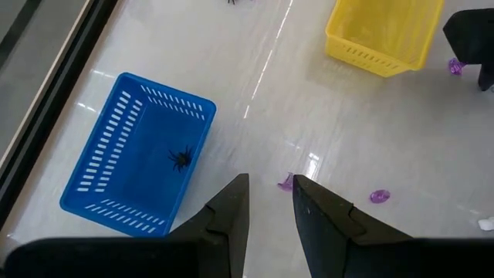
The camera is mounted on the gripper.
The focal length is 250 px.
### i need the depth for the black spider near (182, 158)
Approximately 306 mm

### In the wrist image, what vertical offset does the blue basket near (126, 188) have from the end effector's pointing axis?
Down by 101 mm

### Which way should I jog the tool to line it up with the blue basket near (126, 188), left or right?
Left

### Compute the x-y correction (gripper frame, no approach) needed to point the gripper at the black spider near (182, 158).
Left by 92 mm, down by 69 mm

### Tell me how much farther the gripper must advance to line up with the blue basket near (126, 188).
Approximately 166 mm

